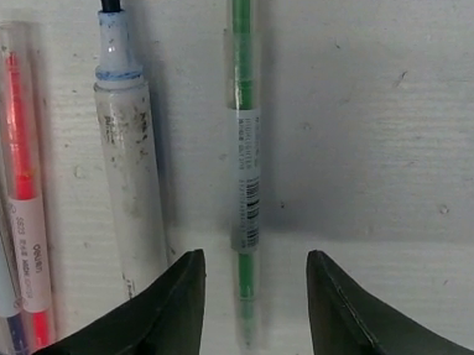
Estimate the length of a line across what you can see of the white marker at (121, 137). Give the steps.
Actual size ≈ 1.4 cm
Opposite edges: (101, 140), (153, 133)
Size in pixels = √((153 − 101)² + (140 − 133)²) = 52 px
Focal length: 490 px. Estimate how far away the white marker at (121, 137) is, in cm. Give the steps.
Depth = focal length × actual size / size in pixels = 490 × 1.4 / 52 = 13.2 cm
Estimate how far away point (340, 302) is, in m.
0.101
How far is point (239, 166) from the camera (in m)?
0.145
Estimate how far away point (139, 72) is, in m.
0.130
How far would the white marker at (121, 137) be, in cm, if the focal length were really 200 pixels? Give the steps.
Depth = focal length × actual size / size in pixels = 200 × 1.4 / 52 = 5.4 cm
